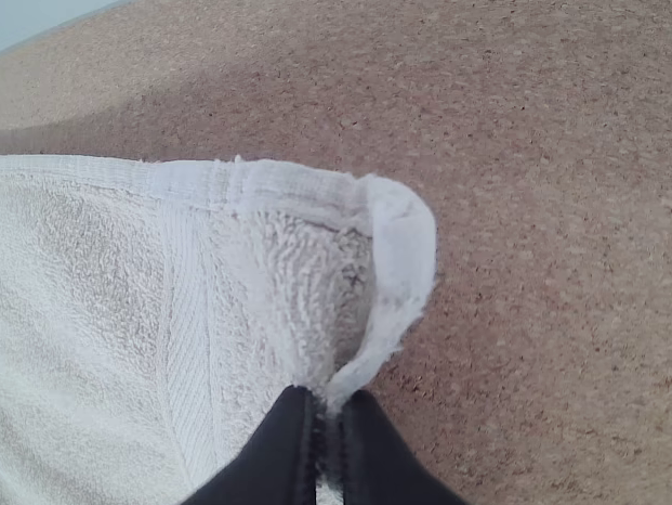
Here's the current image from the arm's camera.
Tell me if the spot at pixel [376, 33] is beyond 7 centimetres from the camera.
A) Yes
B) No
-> A
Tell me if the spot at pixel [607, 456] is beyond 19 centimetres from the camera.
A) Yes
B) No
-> B
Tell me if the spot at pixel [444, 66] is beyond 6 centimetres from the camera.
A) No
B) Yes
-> B
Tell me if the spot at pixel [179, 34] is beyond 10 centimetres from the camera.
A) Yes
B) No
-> A
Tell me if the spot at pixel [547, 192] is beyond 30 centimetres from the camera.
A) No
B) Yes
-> A
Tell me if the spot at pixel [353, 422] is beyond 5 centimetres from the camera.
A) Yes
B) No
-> A
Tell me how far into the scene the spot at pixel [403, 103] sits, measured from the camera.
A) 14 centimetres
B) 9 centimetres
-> A
